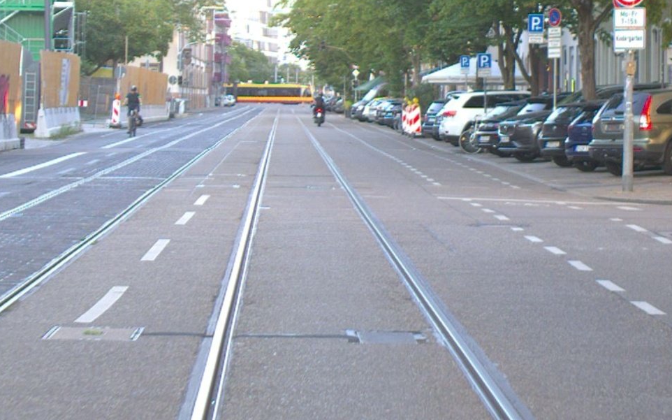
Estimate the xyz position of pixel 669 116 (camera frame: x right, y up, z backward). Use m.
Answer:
(6.30, 1.76, -45.35)

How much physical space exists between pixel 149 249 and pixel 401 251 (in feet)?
7.55

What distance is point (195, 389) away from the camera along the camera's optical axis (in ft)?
39.0

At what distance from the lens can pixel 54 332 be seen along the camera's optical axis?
14.4m

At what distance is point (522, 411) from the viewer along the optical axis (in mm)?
11443

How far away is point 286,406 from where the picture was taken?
1127cm

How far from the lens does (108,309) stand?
52.2ft

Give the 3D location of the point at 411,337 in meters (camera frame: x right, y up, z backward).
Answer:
(0.45, -0.76, -14.38)

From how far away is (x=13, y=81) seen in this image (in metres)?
63.6

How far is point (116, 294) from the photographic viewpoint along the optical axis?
55.9ft

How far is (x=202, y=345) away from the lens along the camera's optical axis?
13.8m

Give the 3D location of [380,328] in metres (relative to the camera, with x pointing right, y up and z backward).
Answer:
(0.28, -0.74, -15.10)

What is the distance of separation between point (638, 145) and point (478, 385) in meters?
34.2

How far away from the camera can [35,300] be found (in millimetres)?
16535
